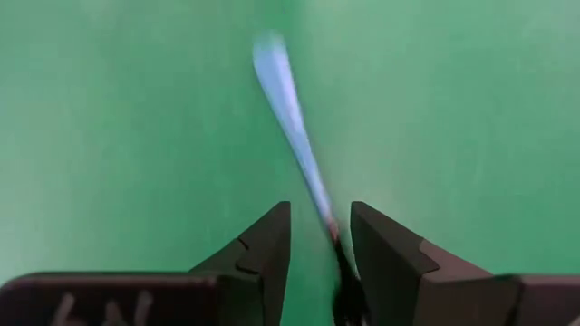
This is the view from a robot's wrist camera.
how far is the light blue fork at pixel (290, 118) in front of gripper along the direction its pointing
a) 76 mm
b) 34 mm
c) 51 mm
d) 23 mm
c

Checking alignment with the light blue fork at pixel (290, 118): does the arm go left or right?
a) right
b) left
b

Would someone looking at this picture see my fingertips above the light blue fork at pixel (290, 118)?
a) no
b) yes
a

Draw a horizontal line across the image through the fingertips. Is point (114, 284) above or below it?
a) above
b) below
b

